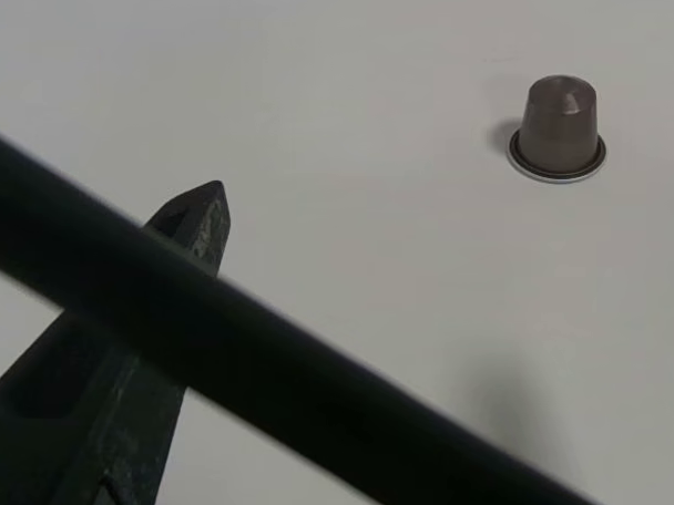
<question>ok so the spot at pixel (x=399, y=99) and the coffee capsule at (x=558, y=126), which one is further away from the camera in this shot</question>
<answer>spot at pixel (x=399, y=99)</answer>
<question>Taking 0.17 m as the threshold, is the spot at pixel (x=38, y=303) beyond it from the camera?</question>
<answer>yes</answer>
<question>Roughly how far is the coffee capsule at (x=558, y=126) from the spot at pixel (x=241, y=71) in the actual scene (meters)? Number only.</question>
<answer>0.17</answer>
